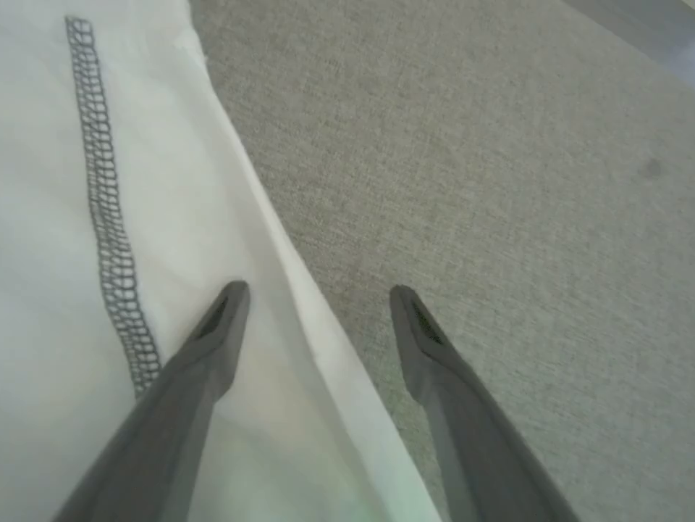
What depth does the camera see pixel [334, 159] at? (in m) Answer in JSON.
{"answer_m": 0.111}
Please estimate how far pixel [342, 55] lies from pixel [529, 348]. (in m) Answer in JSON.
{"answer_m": 0.114}
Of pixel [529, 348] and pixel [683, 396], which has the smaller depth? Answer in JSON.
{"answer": "pixel [529, 348]"}
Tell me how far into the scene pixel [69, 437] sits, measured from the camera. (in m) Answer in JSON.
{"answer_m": 0.079}
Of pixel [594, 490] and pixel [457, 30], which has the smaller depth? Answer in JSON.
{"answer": "pixel [594, 490]"}
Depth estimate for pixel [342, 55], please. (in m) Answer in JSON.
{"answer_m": 0.120}
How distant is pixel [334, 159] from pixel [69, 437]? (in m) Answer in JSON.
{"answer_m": 0.104}
